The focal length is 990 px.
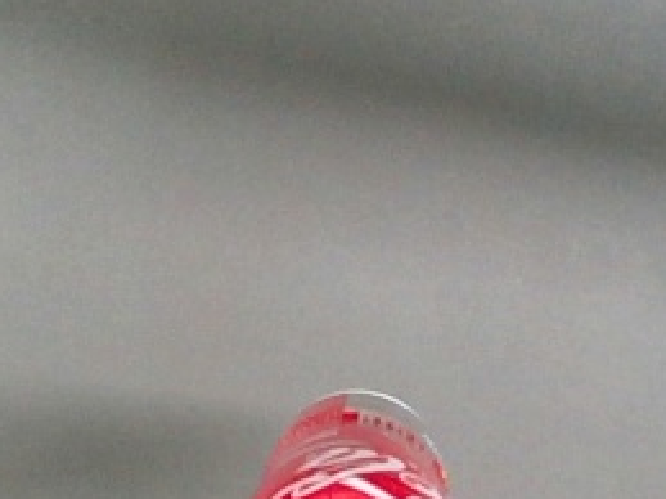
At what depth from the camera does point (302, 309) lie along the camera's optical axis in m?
0.57

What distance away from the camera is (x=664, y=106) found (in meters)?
0.57

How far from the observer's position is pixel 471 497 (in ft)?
1.88

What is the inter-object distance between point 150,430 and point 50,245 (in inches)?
4.73

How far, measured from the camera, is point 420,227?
57.0 centimetres

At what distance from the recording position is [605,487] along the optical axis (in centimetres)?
57.1

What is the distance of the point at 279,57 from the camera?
1.868 feet

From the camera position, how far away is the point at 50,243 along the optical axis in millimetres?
572

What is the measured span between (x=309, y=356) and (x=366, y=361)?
0.03 meters

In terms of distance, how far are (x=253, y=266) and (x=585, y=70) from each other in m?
0.22

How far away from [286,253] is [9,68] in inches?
7.31

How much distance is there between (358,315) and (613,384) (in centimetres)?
15.5

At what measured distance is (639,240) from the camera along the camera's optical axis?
0.57m

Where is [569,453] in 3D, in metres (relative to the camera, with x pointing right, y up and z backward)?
(0.139, -0.121, -0.571)

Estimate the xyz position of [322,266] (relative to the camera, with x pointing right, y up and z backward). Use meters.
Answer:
(-0.006, -0.010, -0.571)

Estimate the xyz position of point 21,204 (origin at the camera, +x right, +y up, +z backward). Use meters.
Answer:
(-0.176, 0.024, -0.572)

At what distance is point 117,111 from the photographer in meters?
0.57

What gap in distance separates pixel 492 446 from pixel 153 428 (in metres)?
0.20
